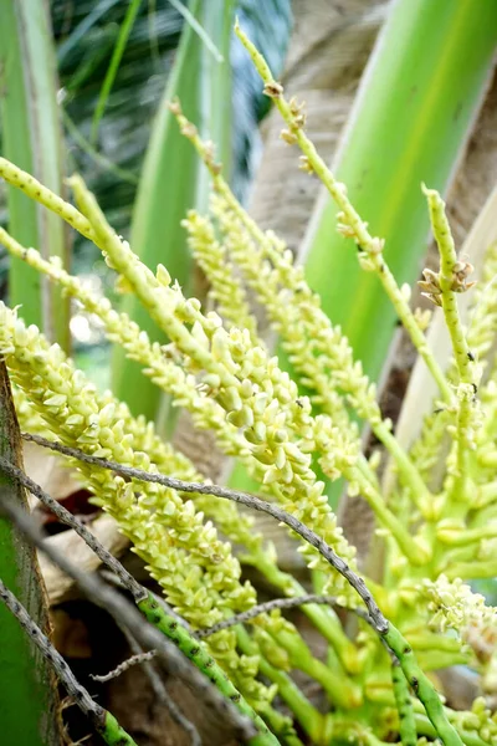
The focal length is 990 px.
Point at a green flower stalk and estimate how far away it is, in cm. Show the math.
Location: (300, 320)
Opposite edges: (173, 107), (426, 514)
Size in the image = √((426 - 173)² + (514 - 107)²) = 479 px
True size ≈ 28.3 cm
Depth = focal length · true size / size in the image = 990 · 28.3 / 479 = 58.5 cm
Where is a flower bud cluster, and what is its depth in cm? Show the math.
Location: (239, 391)
Opposite edges: (82, 193), (351, 558)
Size in the image = √((351 - 82)² + (558 - 193)²) = 453 px
True size ≈ 17.8 cm
Depth = focal length · true size / size in the image = 990 · 17.8 / 453 = 38.9 cm
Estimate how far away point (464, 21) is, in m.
0.689
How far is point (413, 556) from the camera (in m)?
0.552
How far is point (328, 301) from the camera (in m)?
0.673
